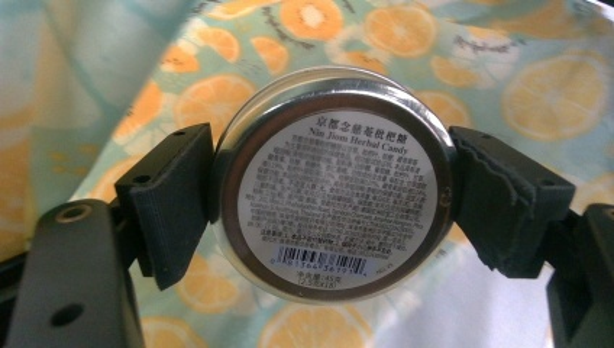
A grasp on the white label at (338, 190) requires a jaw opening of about 0.06 m.
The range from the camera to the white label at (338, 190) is 0.09 m.
